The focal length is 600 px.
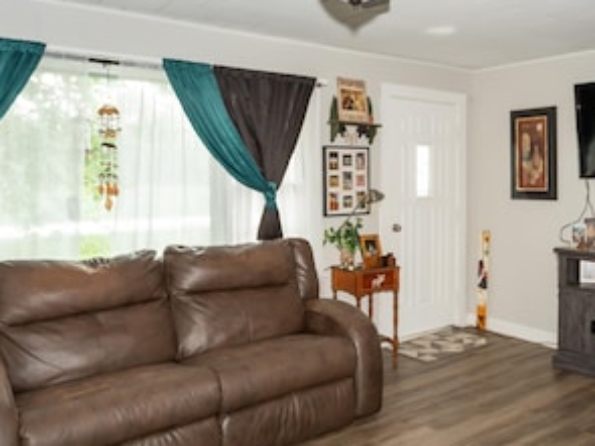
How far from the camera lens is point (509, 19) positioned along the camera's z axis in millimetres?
3575

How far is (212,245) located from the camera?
4237 mm

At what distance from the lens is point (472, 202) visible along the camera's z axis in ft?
18.3

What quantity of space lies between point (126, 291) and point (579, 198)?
345 centimetres

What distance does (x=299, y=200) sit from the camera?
457cm

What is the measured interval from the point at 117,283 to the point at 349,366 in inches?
53.0

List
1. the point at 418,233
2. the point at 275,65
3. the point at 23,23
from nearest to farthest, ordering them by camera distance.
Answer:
the point at 23,23 < the point at 275,65 < the point at 418,233

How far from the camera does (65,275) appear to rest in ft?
11.1

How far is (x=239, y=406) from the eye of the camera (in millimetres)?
3141

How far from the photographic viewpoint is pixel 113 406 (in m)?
2.86

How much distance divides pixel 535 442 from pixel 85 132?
10.4 ft

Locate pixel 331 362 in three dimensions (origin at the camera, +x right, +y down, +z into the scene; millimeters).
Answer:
(215, 775, 3419)

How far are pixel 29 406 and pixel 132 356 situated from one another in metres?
0.61

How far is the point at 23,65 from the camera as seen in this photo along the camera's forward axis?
3.57 meters

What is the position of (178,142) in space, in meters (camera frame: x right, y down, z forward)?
(-0.75, -0.54, 4.12)

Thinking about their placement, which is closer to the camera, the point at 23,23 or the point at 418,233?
the point at 23,23

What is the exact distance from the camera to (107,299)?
3417 millimetres

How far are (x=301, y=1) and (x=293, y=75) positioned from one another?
3.30 ft

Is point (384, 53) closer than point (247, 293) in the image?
No

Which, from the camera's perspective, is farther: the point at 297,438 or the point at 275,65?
the point at 275,65

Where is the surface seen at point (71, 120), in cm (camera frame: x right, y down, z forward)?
(-129, -62, 380)

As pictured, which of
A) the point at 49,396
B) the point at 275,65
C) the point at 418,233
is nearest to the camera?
the point at 49,396

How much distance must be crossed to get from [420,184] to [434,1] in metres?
2.19
